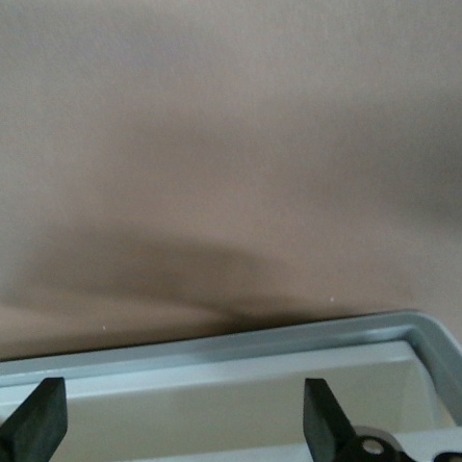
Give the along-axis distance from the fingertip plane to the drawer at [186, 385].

1.4 in

